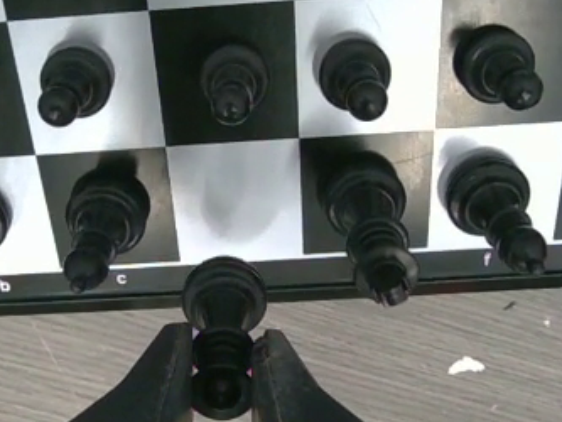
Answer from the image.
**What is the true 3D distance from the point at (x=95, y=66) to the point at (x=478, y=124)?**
8.8 cm

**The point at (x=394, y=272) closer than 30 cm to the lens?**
yep

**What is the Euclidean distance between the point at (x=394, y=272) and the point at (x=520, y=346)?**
9.9 cm

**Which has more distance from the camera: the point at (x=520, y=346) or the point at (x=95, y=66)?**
the point at (x=520, y=346)

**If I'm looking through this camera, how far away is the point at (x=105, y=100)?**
16.3 cm

